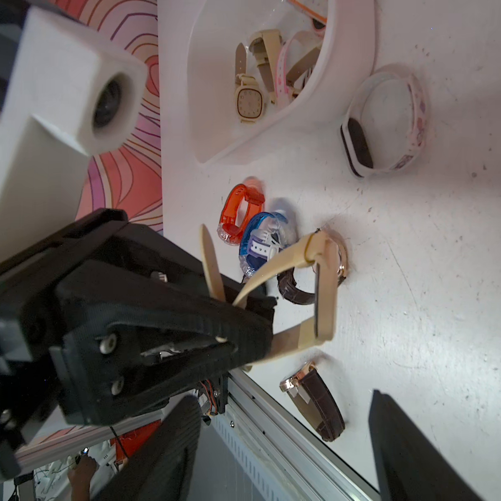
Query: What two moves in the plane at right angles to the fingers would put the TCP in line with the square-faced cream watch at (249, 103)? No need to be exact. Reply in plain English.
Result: To center the square-faced cream watch at (249, 103) on the tool axis, the gripper moves 50 millimetres to the left and 84 millimetres up.
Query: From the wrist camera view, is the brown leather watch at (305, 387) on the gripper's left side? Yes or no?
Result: No.
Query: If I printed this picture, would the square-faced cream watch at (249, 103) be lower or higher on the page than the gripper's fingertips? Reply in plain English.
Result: In the picture, the square-faced cream watch at (249, 103) appears higher than the gripper's fingertips.
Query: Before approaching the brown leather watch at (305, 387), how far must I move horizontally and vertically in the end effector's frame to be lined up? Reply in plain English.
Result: The sideways and vertical offset from the gripper's axis to the brown leather watch at (305, 387) is 13 millimetres to the right and 134 millimetres down.
